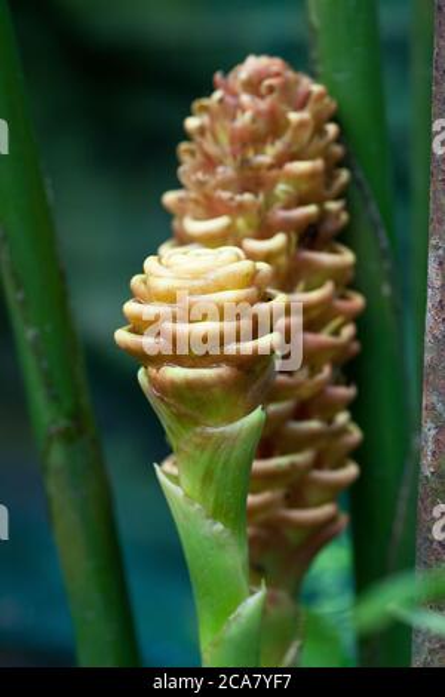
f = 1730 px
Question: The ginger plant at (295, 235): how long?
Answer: 25.0 centimeters.

